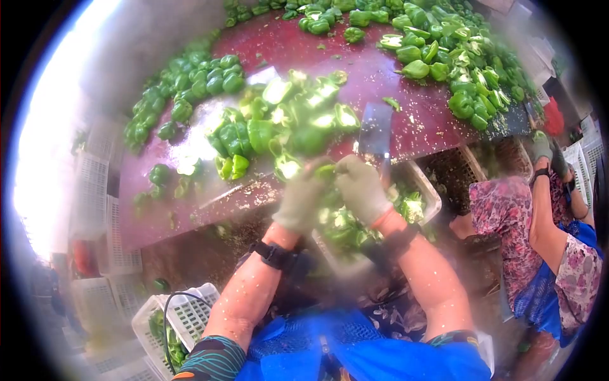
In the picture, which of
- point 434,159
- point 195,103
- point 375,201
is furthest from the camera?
point 434,159

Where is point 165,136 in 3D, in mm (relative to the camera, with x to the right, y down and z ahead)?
(-561, -259, 566)

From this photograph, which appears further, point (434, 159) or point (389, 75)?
point (434, 159)

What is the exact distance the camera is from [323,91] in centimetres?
49.0

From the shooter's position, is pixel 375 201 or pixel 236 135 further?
pixel 236 135

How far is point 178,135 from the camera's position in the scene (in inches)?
24.31

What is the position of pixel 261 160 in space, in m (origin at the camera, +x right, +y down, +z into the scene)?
(-0.140, -0.123, 0.533)

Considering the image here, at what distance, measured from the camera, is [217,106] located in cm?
59.4

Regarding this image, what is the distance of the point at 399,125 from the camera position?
0.481 m

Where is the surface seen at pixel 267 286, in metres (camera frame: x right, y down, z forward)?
(-0.070, 0.134, 0.292)

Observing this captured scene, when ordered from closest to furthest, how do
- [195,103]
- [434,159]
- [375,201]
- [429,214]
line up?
[375,201]
[429,214]
[195,103]
[434,159]

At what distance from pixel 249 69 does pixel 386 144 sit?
0.582 m

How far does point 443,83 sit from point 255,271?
77.2 cm

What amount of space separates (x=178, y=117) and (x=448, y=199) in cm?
114.7

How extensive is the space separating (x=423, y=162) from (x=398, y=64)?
0.427 metres

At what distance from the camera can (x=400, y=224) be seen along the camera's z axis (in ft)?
0.904

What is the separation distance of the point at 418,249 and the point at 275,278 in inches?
9.08

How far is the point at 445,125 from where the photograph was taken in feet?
1.486

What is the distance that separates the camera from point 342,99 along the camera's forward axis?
52.4 centimetres

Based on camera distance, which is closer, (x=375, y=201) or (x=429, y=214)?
(x=375, y=201)

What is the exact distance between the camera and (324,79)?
49.1 cm

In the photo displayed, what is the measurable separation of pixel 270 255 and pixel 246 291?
71 millimetres

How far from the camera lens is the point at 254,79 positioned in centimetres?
58.1
